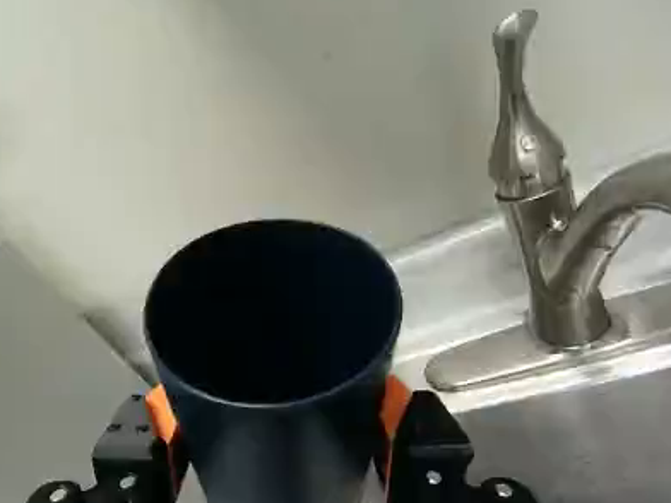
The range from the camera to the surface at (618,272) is 43.2 centimetres.
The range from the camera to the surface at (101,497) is 10.5 centimetres.
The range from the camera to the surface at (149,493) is 10.8 centimetres.
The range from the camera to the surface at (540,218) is 31.8 centimetres.
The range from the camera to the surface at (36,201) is 45.7 centimetres.
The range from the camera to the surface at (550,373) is 36.4 centimetres.
